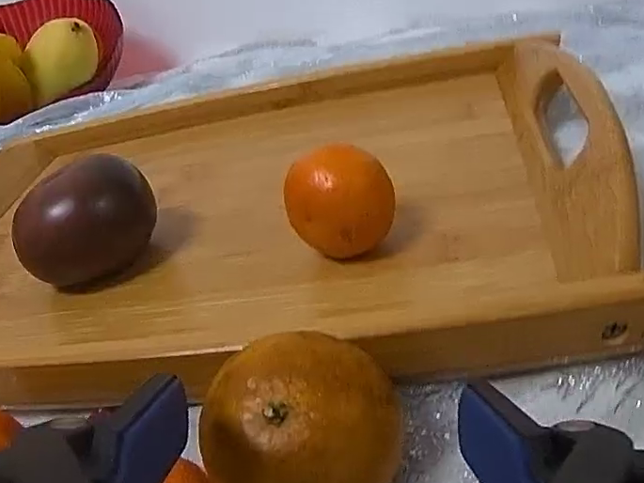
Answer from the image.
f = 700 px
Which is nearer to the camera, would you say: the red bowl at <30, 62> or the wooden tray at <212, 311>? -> the wooden tray
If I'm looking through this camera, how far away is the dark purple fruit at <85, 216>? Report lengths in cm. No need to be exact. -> 28 cm
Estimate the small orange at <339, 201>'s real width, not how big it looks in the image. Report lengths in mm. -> 40 mm
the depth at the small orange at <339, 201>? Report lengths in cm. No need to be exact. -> 25 cm
